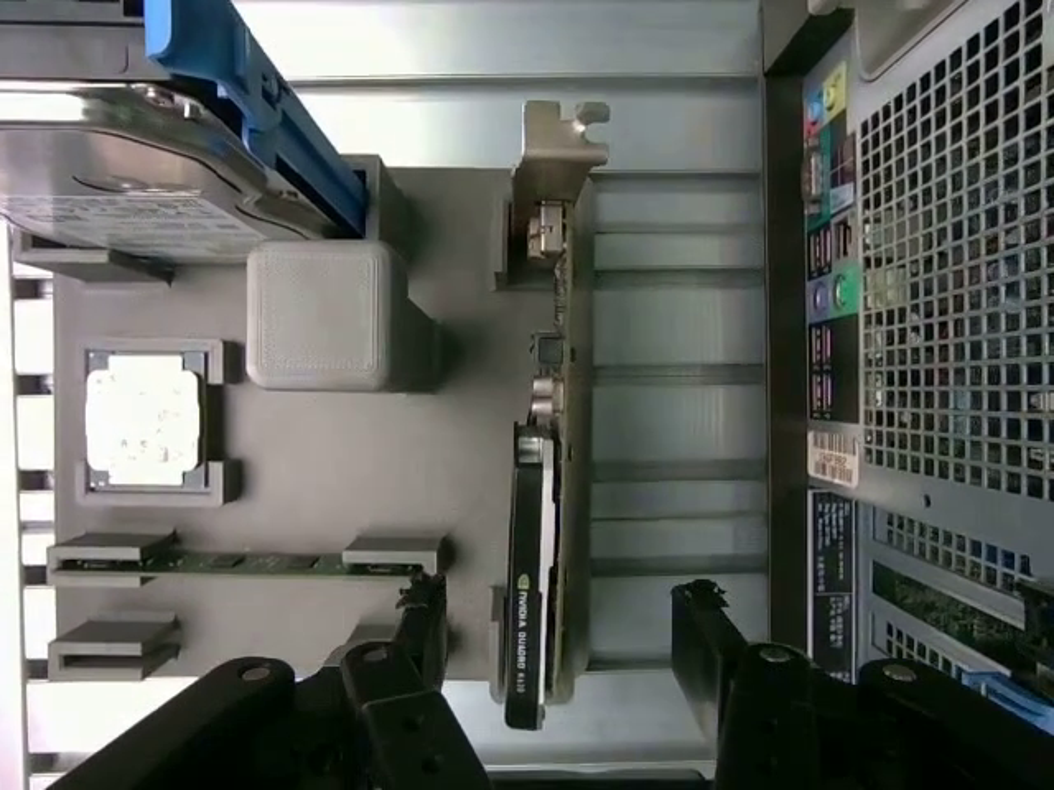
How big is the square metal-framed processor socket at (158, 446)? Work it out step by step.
Actual span ≈ 6.5 cm
Opposite edges: (158, 339), (158, 506)
Apparent span = 506 − 339 = 167 px
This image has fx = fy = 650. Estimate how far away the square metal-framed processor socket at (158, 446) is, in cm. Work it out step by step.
Depth = focal length × actual span / apparent span = 650 × 6.5 / 167 = 25.3 cm
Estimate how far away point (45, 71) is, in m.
0.11
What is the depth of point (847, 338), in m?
0.22
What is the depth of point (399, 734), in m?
0.08
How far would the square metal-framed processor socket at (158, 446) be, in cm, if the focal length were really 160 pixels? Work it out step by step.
Depth = focal length × actual span / apparent span = 160 × 6.5 / 167 = 6.2 cm
